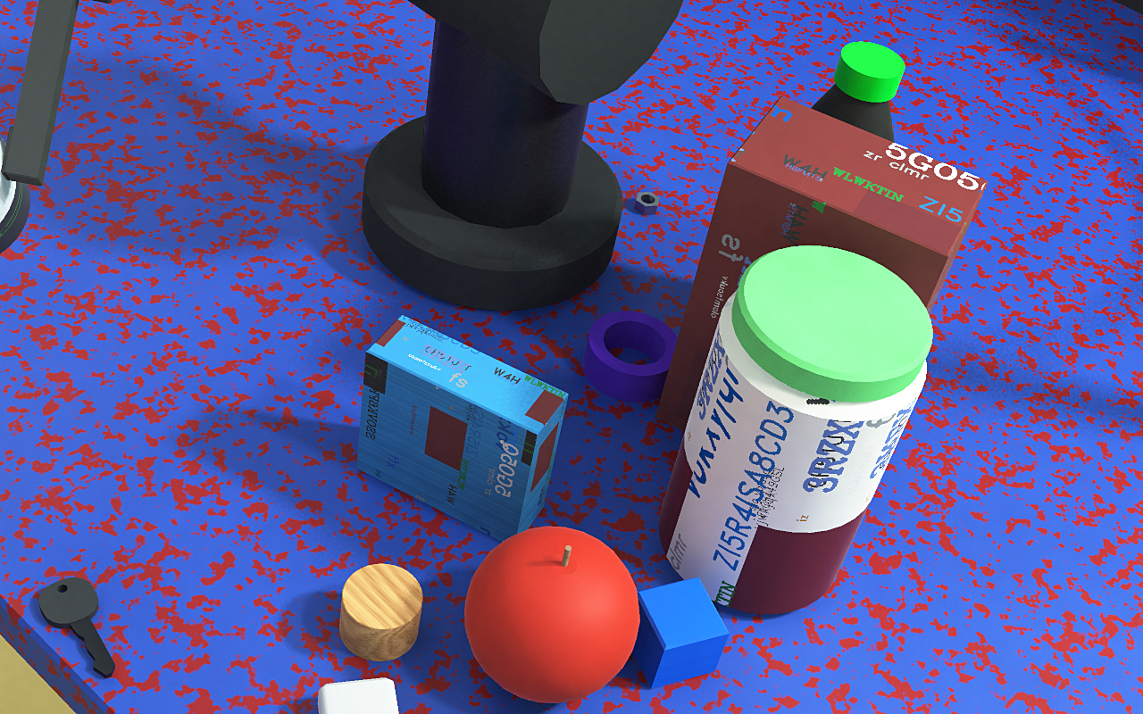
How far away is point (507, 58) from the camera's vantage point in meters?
0.68

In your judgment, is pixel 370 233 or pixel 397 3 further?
pixel 397 3

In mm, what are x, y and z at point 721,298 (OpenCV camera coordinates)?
(68, -27, 668)

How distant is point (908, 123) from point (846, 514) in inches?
16.91

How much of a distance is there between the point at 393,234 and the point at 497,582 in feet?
0.81

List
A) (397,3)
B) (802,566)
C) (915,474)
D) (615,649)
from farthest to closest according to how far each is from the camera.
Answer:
(397,3), (915,474), (802,566), (615,649)

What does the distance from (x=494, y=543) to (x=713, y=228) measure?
6.74 inches

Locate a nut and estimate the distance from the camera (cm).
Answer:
(646, 203), 85.7 cm

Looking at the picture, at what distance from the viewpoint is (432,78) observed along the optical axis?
2.427 ft

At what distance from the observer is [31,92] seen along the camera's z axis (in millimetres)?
517

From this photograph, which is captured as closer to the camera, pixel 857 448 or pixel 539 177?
pixel 857 448

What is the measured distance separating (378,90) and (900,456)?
0.39 m

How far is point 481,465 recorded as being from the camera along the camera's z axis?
63.5cm

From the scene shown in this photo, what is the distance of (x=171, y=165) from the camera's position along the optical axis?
81.5 centimetres

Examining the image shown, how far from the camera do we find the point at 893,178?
2.078 feet

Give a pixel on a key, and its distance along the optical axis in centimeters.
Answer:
[77,617], 59.5 centimeters

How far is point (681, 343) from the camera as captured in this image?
69.5 centimetres

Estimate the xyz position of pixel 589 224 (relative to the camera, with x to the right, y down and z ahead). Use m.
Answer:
(0.010, -0.070, 0.779)

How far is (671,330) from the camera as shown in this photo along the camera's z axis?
75.3 centimetres
